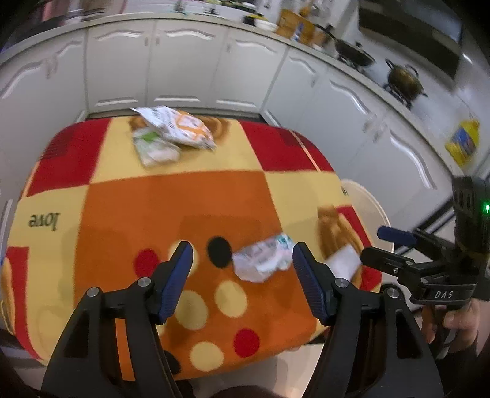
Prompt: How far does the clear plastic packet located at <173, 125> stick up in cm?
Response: 6.5 cm

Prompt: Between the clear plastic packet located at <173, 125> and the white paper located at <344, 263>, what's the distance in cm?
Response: 29.0 cm

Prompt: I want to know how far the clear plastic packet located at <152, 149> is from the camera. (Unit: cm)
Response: 22.1 cm

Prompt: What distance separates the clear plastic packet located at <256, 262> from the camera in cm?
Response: 15.7 cm

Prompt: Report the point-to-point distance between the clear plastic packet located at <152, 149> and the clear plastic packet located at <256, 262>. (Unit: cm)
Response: 18.9 cm

